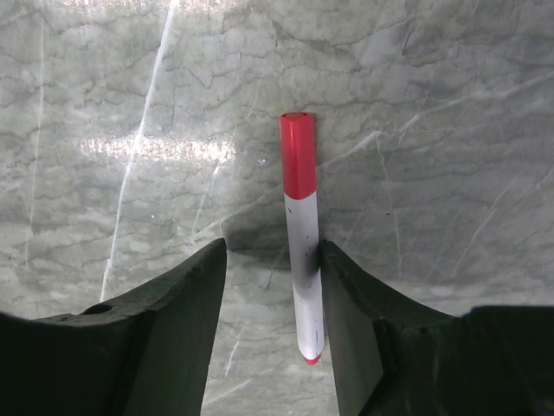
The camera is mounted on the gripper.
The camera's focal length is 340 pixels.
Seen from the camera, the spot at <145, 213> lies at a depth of 15.3 cm.
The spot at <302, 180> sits 12.8 cm from the camera.
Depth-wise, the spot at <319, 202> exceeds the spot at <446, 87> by 2.4 cm.
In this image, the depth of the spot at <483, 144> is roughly 12.5 cm.
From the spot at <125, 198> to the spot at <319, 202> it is 8.6 cm.
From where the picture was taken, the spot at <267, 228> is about 15.0 cm away.
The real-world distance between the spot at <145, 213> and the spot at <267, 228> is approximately 5.5 cm.
